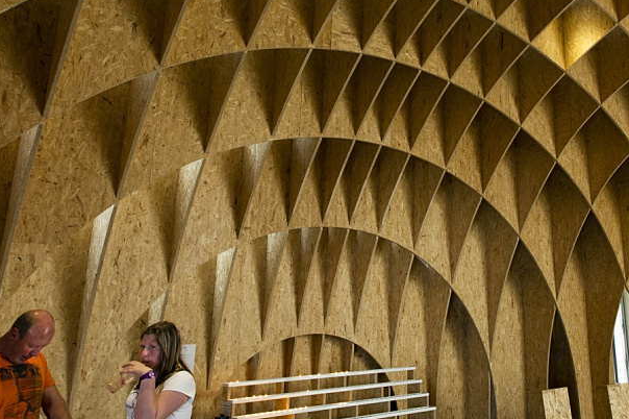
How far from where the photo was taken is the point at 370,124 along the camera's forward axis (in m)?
13.5

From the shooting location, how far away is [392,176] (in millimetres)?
14907

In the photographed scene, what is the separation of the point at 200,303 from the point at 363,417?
4.03 m

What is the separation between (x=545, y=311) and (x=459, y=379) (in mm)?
3073

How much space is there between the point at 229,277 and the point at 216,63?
4456 millimetres

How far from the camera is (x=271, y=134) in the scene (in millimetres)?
12041

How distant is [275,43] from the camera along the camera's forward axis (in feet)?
35.1

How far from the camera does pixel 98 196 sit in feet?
35.2

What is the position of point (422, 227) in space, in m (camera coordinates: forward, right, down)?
(16.06, 2.64, 0.44)

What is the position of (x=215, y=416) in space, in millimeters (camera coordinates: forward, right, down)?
(13748, -1870, 3981)

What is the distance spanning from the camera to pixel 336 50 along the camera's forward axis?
38.5 ft

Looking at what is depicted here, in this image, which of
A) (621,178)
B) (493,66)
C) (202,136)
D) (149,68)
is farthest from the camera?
(621,178)

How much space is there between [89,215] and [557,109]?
11.1 metres

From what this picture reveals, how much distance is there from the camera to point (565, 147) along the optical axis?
15972 mm

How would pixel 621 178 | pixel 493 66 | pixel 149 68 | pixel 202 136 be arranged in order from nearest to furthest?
pixel 149 68 < pixel 202 136 < pixel 493 66 < pixel 621 178

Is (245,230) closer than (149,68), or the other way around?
(149,68)

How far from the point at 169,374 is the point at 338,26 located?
7162mm

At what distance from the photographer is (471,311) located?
17.3 m

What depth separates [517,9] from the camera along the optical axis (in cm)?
1297

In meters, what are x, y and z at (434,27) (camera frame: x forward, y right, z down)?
(12.69, 2.38, -3.61)

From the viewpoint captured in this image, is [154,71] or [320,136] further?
[320,136]

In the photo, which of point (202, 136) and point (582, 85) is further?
point (582, 85)

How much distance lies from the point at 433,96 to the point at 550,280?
277 inches
